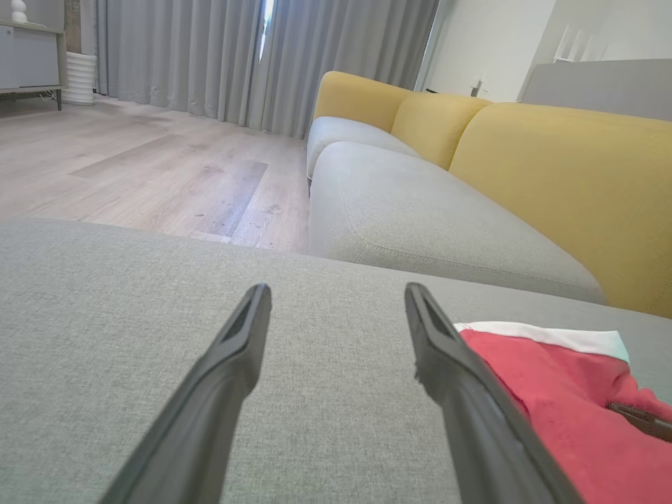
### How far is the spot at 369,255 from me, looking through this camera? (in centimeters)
58.8 centimeters

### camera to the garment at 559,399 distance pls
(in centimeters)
18.5 centimeters

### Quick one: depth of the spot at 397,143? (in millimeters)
1940 millimeters

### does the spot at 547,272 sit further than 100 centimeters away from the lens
Nope

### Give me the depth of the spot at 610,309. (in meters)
0.472 meters

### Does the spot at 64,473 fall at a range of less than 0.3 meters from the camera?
Yep

